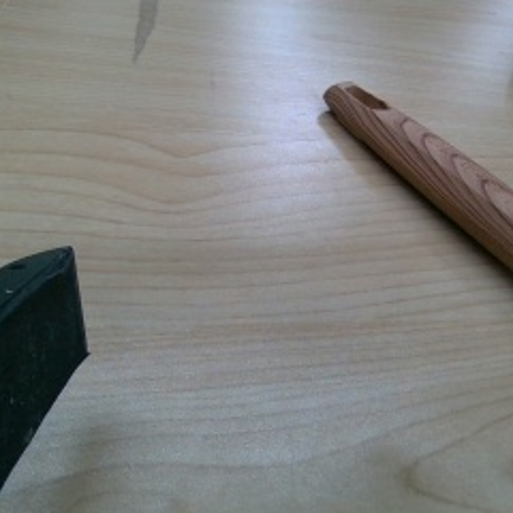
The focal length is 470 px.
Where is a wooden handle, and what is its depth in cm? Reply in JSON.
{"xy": [452, 187], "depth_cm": 16.0}
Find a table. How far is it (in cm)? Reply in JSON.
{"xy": [216, 266], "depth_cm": 14.2}
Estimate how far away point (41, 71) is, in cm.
19.4
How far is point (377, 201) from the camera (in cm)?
17.1
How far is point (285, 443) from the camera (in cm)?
11.1
